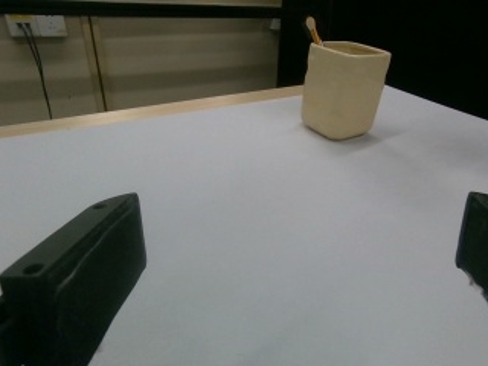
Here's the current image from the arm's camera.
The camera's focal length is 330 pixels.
[request] Would the beige cup go between two walls 200 millimetres apart? Format: JSON
[reply] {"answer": true}
